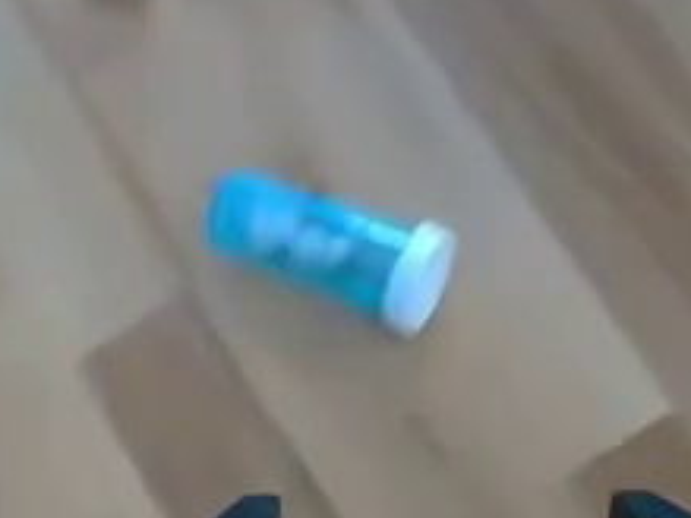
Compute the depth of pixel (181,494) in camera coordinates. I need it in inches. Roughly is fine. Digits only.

11

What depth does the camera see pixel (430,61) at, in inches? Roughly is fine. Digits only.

11

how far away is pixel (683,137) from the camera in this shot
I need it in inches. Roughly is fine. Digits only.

11

